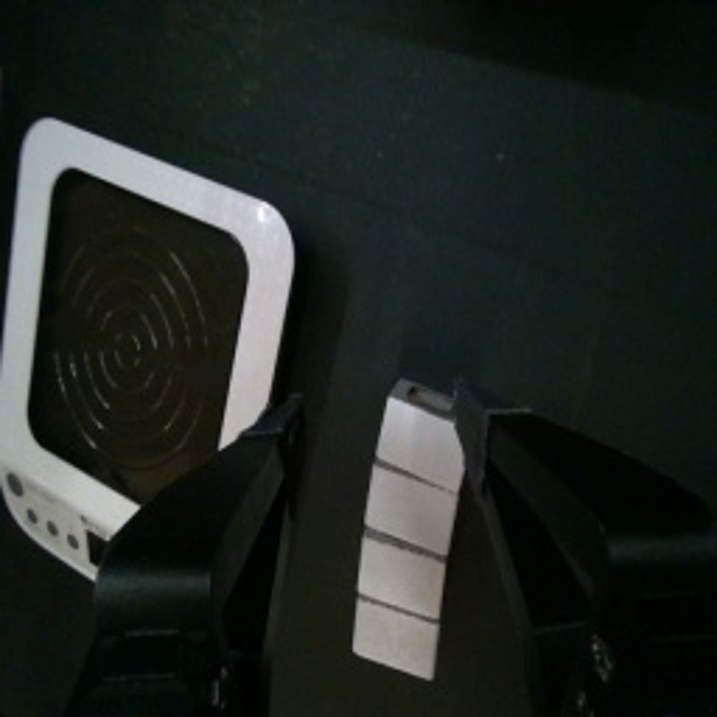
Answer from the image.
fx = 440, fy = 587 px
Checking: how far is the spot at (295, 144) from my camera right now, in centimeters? Approximately 22.3 cm.
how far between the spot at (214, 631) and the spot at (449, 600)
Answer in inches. Approximately 7.0 in.
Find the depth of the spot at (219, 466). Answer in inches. Approximately 3.9 in.
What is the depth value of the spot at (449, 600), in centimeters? Approximately 22.3 cm.
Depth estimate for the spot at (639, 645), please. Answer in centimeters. Approximately 6.6 cm.
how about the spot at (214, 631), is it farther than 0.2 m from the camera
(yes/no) No.
